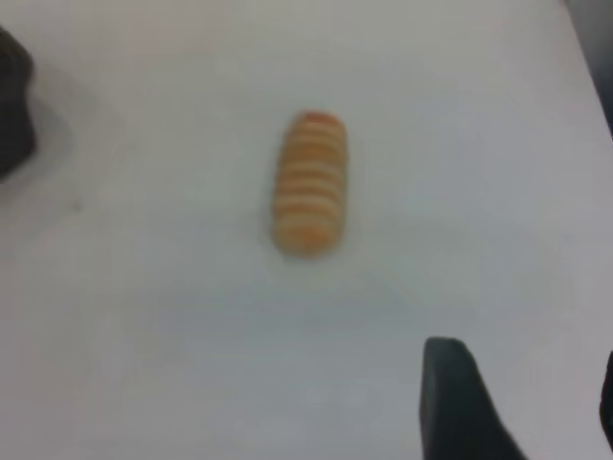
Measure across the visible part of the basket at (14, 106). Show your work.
Actual span ≈ 11.3 cm
Edge pixels: (17, 41), (17, 167)
Apparent span = 167 - 41 = 126 px
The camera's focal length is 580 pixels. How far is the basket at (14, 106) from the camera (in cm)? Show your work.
Depth = focal length × actual span / apparent span = 580 × 11.3 / 126 = 52.0 cm
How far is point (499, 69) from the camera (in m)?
0.632
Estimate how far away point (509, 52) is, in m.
0.645
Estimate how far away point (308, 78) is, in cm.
62.3
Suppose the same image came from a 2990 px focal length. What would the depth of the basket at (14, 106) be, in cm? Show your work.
Depth = focal length × actual span / apparent span = 2990 × 11.3 / 126 = 268.2 cm
